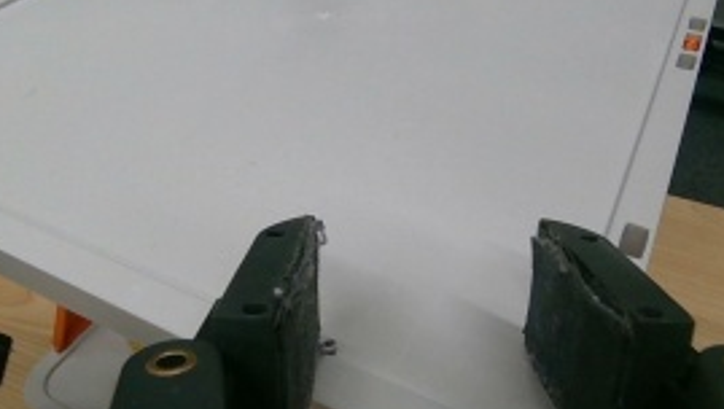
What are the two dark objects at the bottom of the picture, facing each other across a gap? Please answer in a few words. The gripper's fingers
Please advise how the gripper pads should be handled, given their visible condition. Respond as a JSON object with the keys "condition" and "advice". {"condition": "worn, with frayed edges", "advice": "Inspect the pads before use, avoid pulling at the loose edges, and replace them if they no longer grip securely."}
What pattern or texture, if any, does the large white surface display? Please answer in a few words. Plain and mostly smooth
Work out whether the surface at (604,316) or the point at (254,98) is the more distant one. My answer is the point at (254,98).
